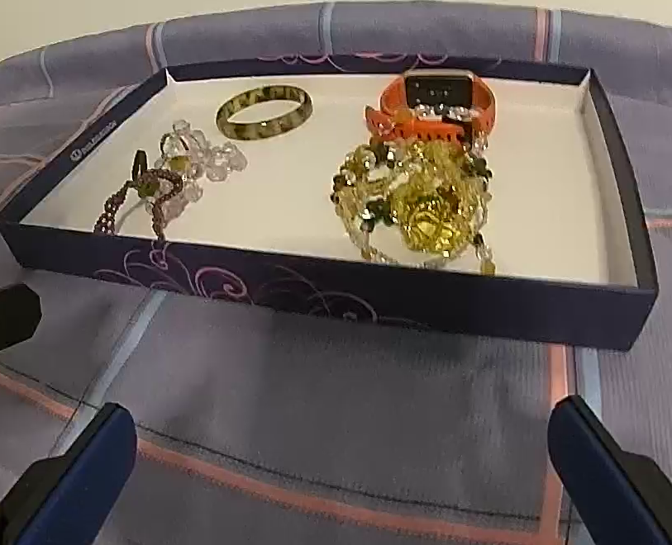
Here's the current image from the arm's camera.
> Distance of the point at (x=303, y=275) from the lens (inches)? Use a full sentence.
The point at (x=303, y=275) sits 7 in from the camera.
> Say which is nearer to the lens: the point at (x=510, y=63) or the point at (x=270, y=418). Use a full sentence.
Looking at the point at (x=510, y=63) and the point at (x=270, y=418), the camera sits closer to the point at (x=270, y=418).
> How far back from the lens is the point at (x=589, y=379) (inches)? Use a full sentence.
Looking through the camera, the point at (x=589, y=379) is about 6 in away.
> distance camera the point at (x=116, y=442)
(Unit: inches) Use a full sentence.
The camera depth at the point at (x=116, y=442) is 4 in.
